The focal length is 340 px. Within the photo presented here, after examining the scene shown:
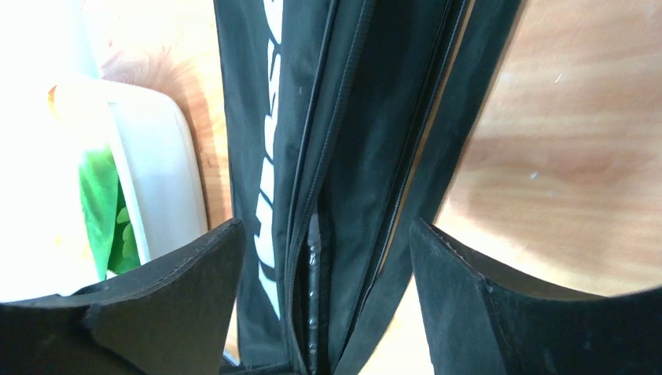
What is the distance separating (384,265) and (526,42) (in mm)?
131

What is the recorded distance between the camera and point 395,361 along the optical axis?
21.8 cm

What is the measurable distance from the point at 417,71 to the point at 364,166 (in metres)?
0.058

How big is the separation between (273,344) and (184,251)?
7.94 inches

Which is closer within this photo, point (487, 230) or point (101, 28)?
point (487, 230)

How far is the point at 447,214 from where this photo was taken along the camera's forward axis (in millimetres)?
163

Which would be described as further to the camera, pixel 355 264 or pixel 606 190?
pixel 355 264

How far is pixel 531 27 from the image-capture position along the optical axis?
12.0 cm

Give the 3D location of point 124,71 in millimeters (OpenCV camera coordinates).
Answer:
(-278, -156, 446)

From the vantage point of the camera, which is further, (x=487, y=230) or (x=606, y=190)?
(x=487, y=230)

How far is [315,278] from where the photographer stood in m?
0.218

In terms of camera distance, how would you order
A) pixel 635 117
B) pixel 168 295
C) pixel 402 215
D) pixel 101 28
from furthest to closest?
pixel 101 28 → pixel 402 215 → pixel 635 117 → pixel 168 295

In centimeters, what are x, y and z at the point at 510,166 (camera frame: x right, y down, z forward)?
(7.3, -0.9, 13.7)

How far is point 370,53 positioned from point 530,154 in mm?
83

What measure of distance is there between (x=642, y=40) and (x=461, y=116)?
59mm

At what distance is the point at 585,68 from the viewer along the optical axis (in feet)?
0.369

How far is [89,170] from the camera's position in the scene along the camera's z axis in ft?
1.071

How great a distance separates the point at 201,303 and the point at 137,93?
11.08 inches

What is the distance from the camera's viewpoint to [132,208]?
28.3 cm

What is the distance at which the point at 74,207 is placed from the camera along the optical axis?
1.730 ft

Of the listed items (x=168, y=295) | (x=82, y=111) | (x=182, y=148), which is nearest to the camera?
(x=168, y=295)

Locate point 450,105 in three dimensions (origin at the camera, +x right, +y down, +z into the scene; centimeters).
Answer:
(5.2, -3.6, 14.8)

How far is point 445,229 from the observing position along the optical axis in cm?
16.6
